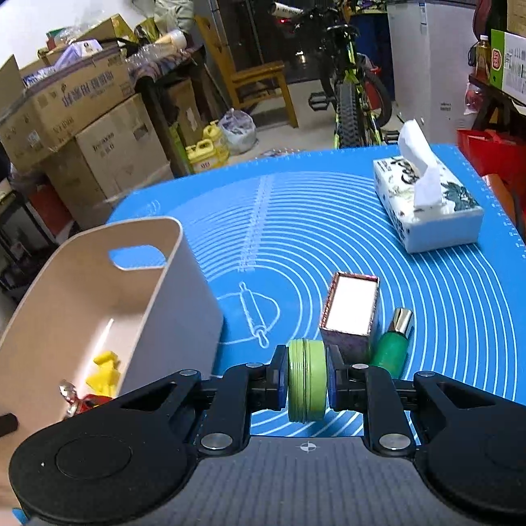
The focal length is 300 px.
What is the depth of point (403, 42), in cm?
113.1
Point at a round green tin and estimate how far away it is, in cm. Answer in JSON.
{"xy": [306, 380], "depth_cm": 11.3}
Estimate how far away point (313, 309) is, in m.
0.291
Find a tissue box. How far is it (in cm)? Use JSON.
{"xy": [431, 211], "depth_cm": 27.8}
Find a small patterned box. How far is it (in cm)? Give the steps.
Location: (353, 312)
Edges: (321, 314), (377, 321)
Apparent size = √((377 − 321)² + (321 − 314)²) = 56 px
True size ≈ 4.0 cm
Distance = focal length × true size ÷ apparent size = 300 × 4.0 ÷ 56 = 21.4 cm
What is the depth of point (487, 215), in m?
0.336
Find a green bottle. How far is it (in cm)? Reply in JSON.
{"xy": [391, 348], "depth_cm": 22.5}
